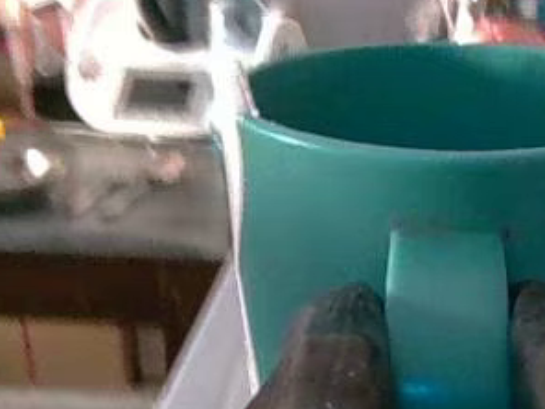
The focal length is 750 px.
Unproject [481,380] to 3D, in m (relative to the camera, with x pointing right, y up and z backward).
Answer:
(0.022, -0.018, -0.075)

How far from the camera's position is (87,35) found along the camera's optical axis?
43.33 inches

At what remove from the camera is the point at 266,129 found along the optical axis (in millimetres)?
108

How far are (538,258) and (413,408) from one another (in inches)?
1.35

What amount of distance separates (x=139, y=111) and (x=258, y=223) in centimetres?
93.2

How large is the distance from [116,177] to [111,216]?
151mm

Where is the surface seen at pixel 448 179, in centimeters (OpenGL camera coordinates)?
(2.2, 0.3, -9.2)

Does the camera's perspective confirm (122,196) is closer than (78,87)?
Yes

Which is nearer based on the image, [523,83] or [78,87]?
[523,83]

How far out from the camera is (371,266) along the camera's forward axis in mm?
101

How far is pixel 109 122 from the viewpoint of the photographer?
1.024 meters

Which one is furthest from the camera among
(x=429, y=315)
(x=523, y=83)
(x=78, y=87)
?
(x=78, y=87)

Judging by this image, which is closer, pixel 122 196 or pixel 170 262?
pixel 170 262

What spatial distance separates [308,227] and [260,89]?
51 mm

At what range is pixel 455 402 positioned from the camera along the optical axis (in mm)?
74

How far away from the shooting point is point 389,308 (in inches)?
3.30

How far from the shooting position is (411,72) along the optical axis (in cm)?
17.0

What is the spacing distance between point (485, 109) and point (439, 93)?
0.46 inches

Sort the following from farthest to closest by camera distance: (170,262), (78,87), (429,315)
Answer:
(78,87) > (170,262) > (429,315)

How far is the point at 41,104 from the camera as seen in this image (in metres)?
1.220

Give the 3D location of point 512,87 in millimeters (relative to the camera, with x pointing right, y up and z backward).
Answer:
(55, 27, -167)

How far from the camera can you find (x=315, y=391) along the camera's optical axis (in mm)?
67
